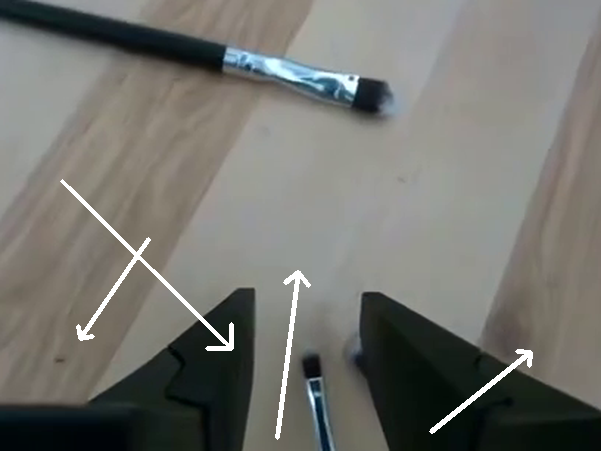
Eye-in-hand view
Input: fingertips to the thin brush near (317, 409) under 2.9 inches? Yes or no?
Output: yes
